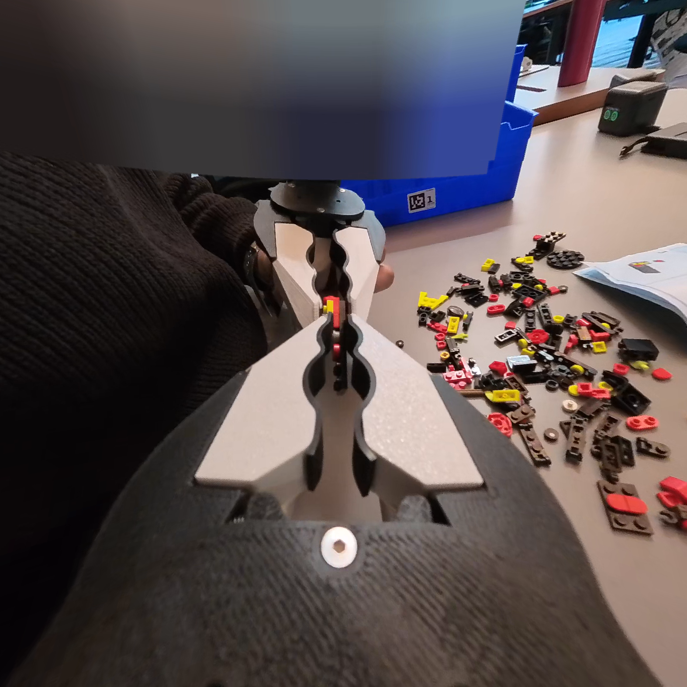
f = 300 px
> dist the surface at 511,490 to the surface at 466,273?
~32 centimeters
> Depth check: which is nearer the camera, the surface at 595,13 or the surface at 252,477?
The surface at 252,477
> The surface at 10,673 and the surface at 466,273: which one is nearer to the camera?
The surface at 10,673
